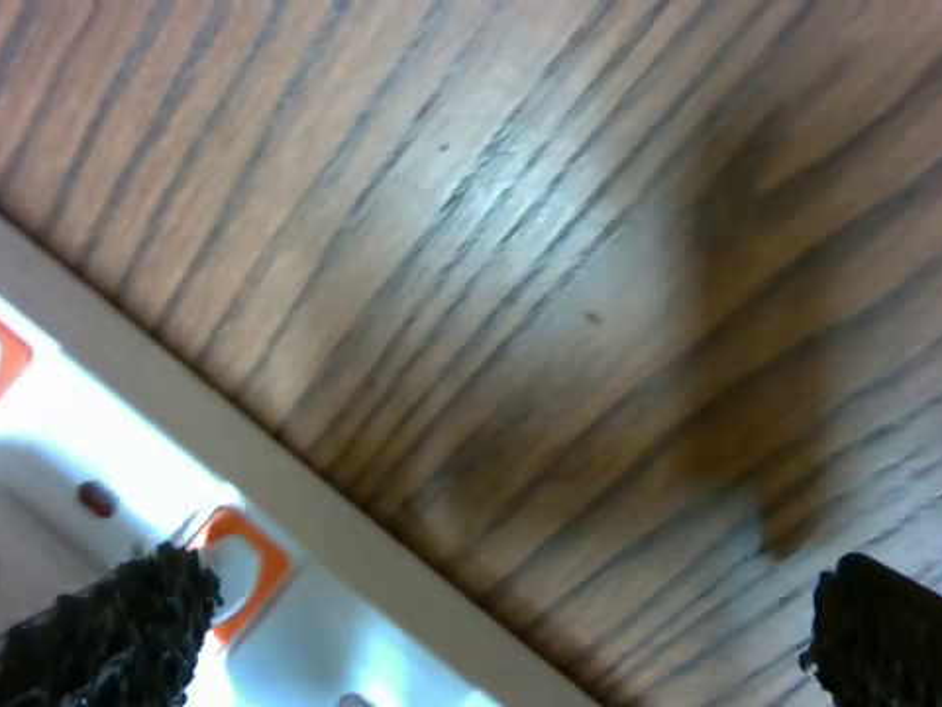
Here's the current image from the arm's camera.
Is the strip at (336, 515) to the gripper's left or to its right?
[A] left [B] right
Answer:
A
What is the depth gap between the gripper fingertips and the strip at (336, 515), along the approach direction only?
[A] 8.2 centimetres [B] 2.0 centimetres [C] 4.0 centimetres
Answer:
B
